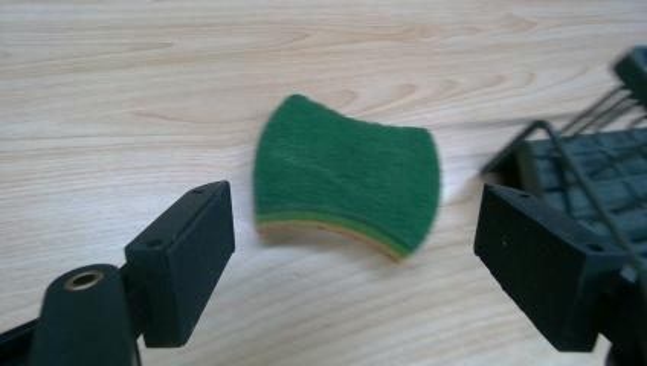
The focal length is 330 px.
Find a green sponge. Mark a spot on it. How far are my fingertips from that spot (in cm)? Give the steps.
Where the fingertips would meet: at (352, 205), depth ~ 11.4 cm
Green sponge: at (347, 171), depth ~ 17.1 cm
Forward = object depth - fingertip depth = 17.1 - 11.4 = 5.7 cm
Right of the fingertips ~ 0.2 cm
Down from the fingertips ~ -1.4 cm
Total distance = sqrt(forward**2 + right**2 + down**2) = sqrt(5.7**2 + 0.2**2 + (-1.4)**2) = 5.9 cm
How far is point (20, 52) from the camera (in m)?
0.203
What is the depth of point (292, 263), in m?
0.173
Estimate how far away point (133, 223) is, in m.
0.167
